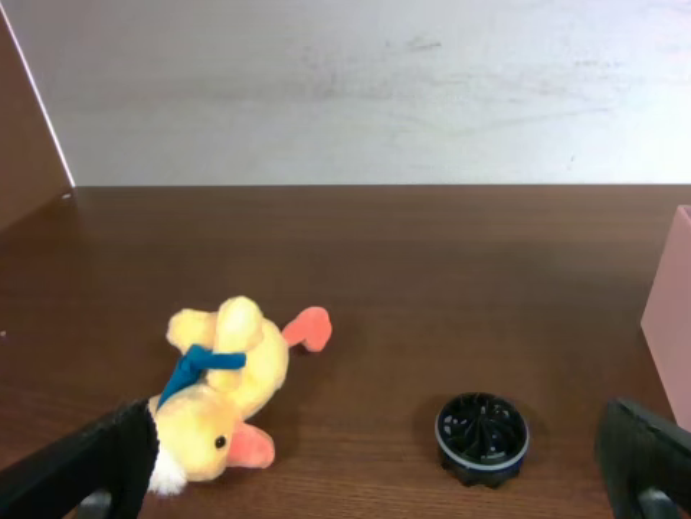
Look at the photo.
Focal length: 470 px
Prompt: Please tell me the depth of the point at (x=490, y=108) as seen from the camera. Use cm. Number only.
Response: 55.3

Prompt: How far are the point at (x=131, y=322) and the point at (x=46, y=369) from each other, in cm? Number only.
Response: 7.0

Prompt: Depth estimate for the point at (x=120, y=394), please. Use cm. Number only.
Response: 34.7

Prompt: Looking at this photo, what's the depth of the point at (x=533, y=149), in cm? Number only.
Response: 56.9

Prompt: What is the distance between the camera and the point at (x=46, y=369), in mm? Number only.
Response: 379

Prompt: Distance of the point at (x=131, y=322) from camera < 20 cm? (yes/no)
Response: No.

